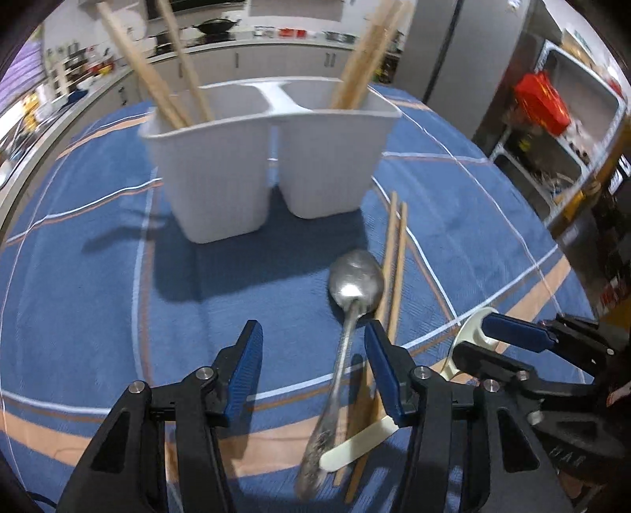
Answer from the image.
Looking at the steel spoon at 355,284 and the holder at 223,167, the one further back is the steel spoon.
Seen from the camera, pixel 260,451 lies at a depth of 100 mm.
Measured in 3D, the distance from the holder at 223,167 to the steel spoon at 355,284 is 106 mm.
In terms of distance to the camera, between pixel 148,268 and pixel 172,367 the larger belongs to pixel 148,268.
